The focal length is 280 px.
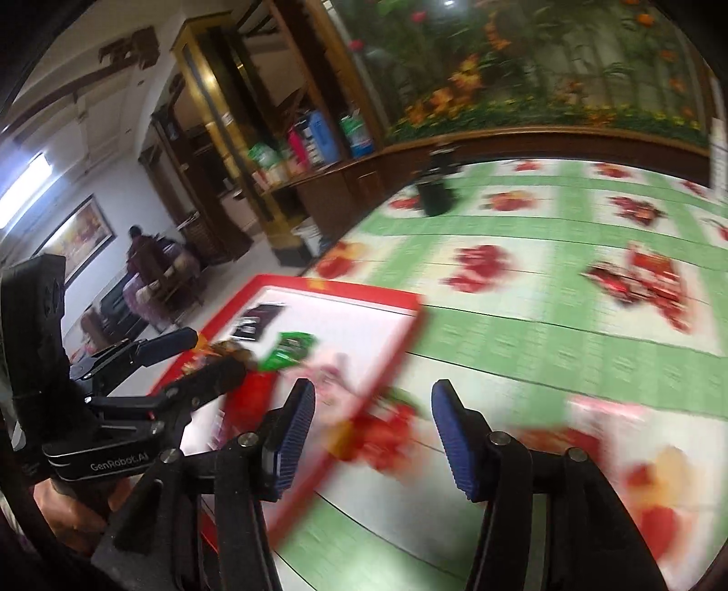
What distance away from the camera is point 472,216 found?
1.238 feet

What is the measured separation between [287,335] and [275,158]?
6.347 feet

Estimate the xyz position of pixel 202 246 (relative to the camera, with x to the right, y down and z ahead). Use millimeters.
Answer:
(-2501, -982, 3525)

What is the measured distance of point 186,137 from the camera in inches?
98.88

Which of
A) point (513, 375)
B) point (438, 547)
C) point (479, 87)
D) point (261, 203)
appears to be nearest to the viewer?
point (438, 547)

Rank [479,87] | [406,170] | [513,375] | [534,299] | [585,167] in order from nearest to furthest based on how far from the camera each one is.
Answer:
[513,375], [534,299], [585,167], [479,87], [406,170]

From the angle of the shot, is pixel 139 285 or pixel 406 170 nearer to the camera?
pixel 406 170

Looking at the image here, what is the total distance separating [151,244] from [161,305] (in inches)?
26.51

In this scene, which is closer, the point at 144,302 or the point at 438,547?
the point at 438,547

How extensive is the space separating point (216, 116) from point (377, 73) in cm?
138.2

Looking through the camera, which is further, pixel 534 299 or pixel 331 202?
pixel 331 202

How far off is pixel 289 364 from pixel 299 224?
2.072m

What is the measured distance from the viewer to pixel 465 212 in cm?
39.4

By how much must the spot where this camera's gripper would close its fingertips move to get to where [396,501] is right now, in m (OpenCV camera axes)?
(0.015, 0.081, 0.015)

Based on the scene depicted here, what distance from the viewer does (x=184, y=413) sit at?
103 mm

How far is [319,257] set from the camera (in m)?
0.416

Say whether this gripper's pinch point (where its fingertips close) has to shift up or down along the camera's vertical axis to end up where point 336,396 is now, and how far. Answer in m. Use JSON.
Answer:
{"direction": "down", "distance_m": 0.025}

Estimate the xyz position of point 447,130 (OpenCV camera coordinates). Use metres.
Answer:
(0.365, -0.873, 1.096)

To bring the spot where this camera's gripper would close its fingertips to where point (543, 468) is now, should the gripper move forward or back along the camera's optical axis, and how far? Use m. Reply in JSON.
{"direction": "back", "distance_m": 0.065}

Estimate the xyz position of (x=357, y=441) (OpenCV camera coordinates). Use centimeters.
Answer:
(-1.0, 9.3, 18.8)

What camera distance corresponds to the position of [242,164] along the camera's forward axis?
5.937ft

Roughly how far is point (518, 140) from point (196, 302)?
132.49 inches

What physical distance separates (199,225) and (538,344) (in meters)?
4.154

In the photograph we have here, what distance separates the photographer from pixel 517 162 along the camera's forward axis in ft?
1.641

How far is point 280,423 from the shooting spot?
88 millimetres

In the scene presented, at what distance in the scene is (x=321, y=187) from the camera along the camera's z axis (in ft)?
4.999

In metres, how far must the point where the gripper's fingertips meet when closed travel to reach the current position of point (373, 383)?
0.066
